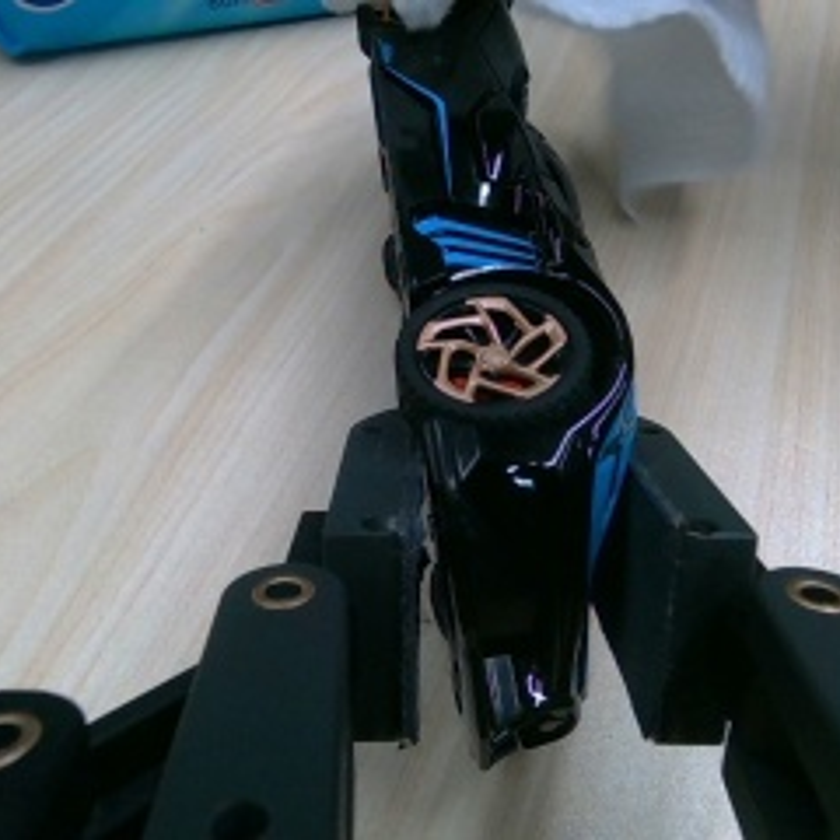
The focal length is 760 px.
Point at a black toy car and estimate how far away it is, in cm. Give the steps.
Position in the image: (512, 344)
Edge pixels: (402, 389), (631, 364)
Size in the image = √((631 − 402)² + (389 − 364)²) = 230 px
Physical size ≈ 2.2 cm
Distance = focal length × physical size / size in the image = 760 × 2.2 / 230 = 7.3 cm
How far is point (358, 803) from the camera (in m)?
0.116
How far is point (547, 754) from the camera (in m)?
0.119
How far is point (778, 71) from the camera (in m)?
0.247
